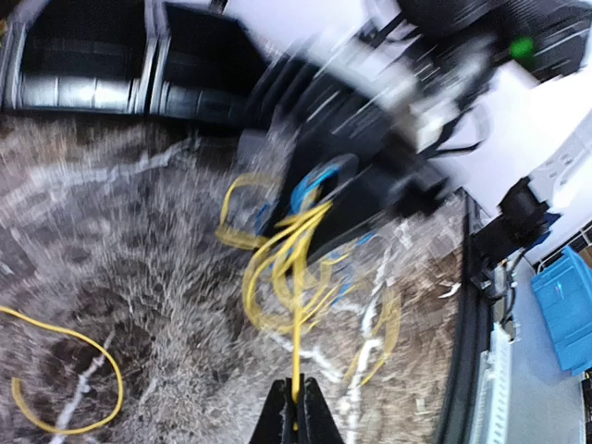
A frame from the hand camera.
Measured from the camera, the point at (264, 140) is 33.9 centimetres away.
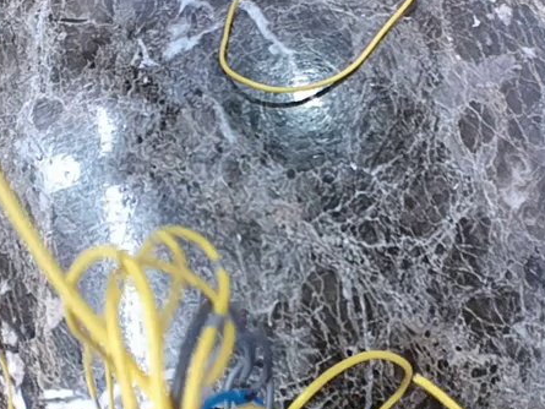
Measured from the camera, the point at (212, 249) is 14.2 centimetres away.
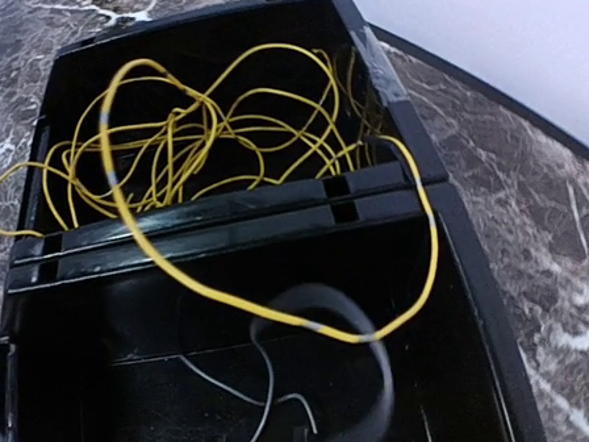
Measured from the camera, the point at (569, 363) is 16.9 centimetres away.
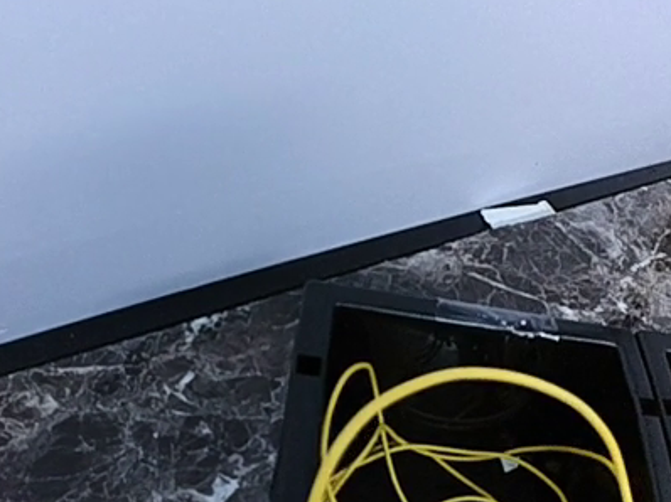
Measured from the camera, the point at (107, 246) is 26.1 centimetres away.
